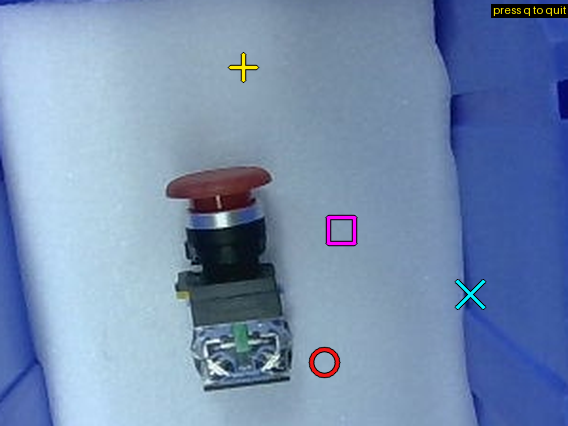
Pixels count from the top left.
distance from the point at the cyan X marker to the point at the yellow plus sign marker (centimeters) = 12.2
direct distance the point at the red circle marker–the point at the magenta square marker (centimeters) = 5.3
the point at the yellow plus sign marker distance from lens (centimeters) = 33.3
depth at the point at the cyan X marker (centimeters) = 33.6
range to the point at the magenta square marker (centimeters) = 34.1
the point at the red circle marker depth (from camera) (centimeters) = 34.4
